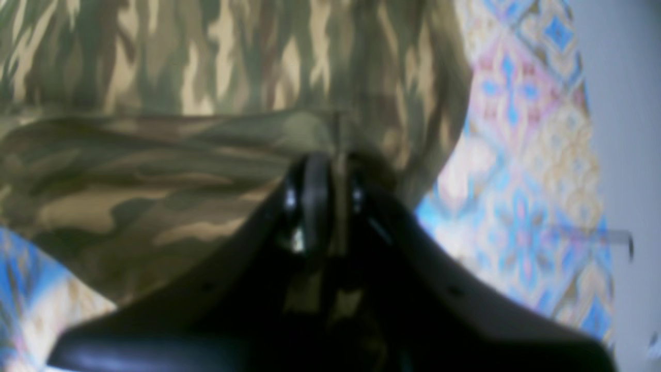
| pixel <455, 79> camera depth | 271 mm |
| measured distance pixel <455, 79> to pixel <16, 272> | 373 mm |
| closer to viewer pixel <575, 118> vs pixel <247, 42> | pixel <247, 42> |
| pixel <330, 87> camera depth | 244 mm |
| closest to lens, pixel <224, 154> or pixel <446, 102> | pixel <224, 154> |
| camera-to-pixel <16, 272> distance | 180 mm |
